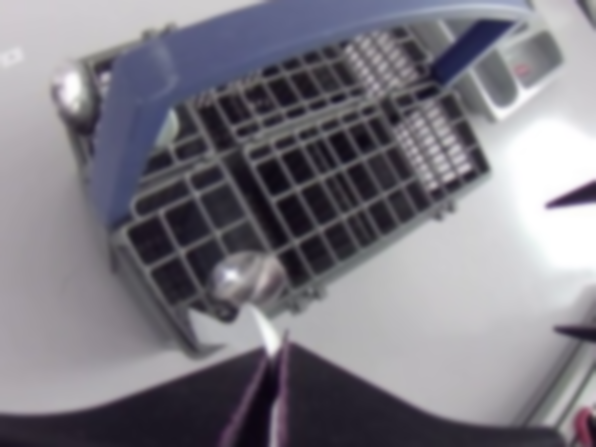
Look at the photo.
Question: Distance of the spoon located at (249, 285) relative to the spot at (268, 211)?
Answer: 0.049 m

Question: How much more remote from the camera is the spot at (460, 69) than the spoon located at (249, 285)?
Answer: 0.085 m

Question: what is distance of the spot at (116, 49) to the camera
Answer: 0.196 m

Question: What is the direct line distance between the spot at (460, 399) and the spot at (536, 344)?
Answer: 0.125 m

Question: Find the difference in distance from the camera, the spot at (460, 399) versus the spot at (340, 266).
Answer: 0.150 m

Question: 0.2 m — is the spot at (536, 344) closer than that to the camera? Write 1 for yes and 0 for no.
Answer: 0

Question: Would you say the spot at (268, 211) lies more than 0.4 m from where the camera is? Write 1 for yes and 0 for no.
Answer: 0

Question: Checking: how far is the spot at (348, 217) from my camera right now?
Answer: 0.217 m

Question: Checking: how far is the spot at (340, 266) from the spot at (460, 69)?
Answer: 0.148 m

